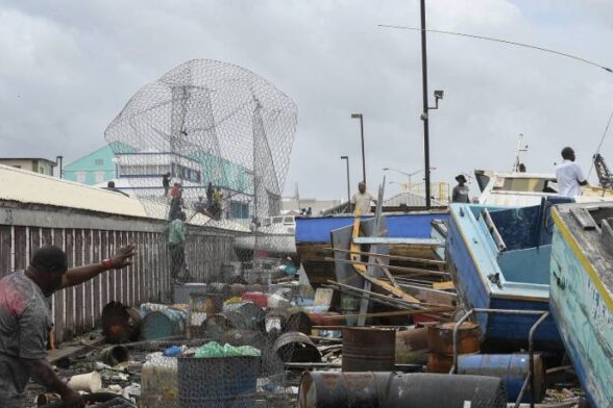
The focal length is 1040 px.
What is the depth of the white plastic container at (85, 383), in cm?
1010.2
